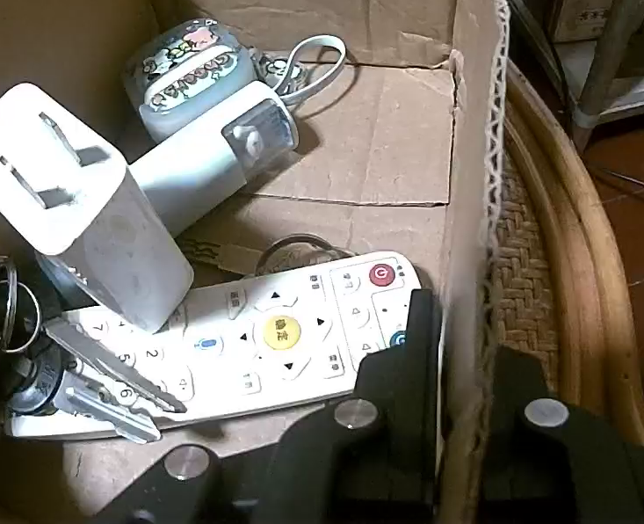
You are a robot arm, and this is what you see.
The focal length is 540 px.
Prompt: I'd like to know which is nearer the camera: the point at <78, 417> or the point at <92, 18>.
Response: The point at <78, 417>

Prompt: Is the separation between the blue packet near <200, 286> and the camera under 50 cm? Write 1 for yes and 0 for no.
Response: Not in view

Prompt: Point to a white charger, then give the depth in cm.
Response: <76, 208>, 11 cm

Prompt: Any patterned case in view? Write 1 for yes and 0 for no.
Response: 1

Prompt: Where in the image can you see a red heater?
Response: No red heater in view

